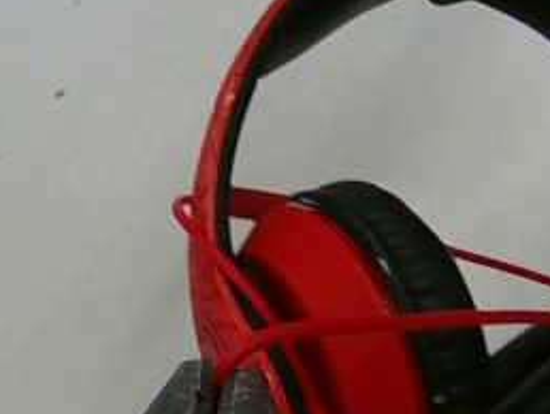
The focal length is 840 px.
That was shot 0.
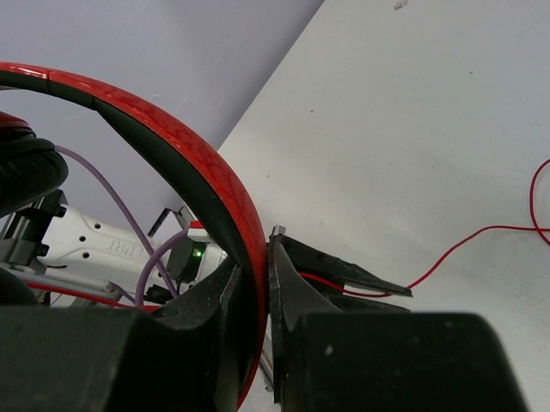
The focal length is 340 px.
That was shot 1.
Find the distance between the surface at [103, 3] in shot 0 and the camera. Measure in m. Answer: approximately 0.572 m
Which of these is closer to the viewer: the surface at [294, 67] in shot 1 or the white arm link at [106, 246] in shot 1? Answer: the white arm link at [106, 246] in shot 1
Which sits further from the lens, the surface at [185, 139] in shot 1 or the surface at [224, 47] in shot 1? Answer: the surface at [224, 47] in shot 1
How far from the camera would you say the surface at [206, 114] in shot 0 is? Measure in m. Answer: approximately 0.519 m
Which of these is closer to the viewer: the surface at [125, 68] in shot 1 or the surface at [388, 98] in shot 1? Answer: the surface at [388, 98] in shot 1
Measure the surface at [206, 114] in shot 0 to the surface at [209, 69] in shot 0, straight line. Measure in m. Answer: approximately 0.033 m
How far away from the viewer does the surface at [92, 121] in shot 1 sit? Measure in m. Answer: approximately 0.772 m
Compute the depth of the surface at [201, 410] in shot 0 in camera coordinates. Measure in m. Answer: approximately 0.116 m
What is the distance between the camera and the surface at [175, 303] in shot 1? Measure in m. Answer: approximately 0.081 m
